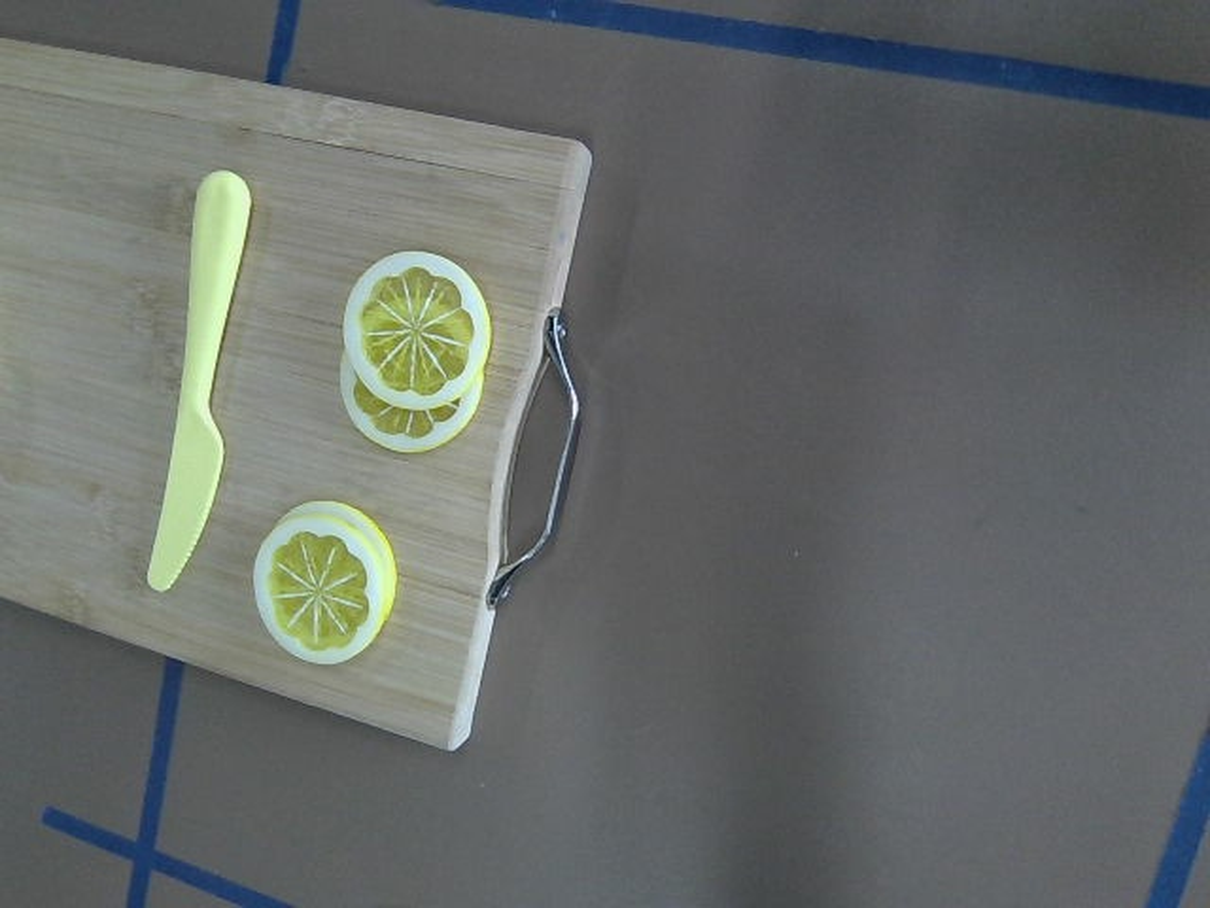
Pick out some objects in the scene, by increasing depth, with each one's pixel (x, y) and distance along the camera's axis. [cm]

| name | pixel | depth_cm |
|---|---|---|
| lemon slice | [418, 331] | 32.7 |
| lemon slice | [397, 430] | 33.6 |
| yellow plastic knife | [222, 203] | 34.3 |
| lemon slice | [326, 587] | 34.4 |
| wooden cutting board | [103, 161] | 36.3 |

